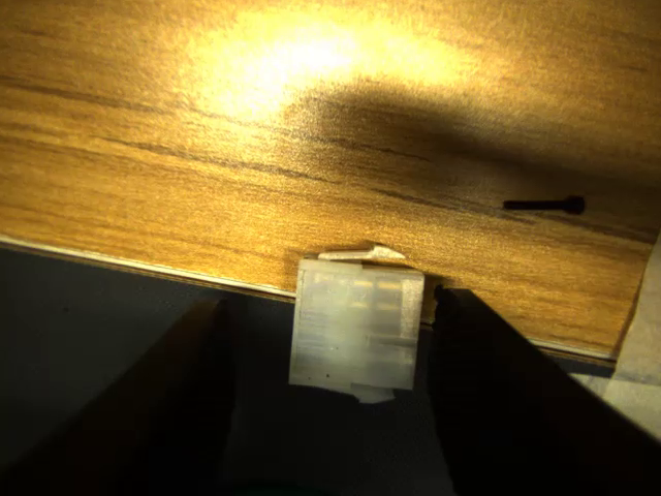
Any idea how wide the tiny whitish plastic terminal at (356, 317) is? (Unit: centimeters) 2.7 cm
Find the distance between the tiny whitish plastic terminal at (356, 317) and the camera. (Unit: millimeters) 136 mm
